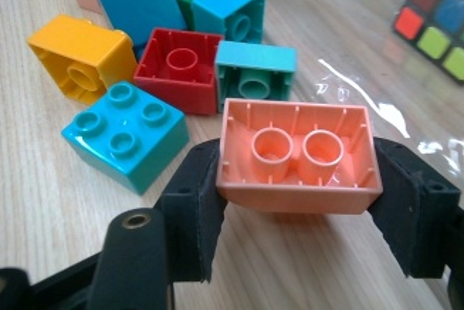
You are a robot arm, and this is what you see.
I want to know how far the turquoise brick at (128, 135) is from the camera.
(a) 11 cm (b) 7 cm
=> (a)
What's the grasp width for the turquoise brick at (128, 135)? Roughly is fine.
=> 3 cm
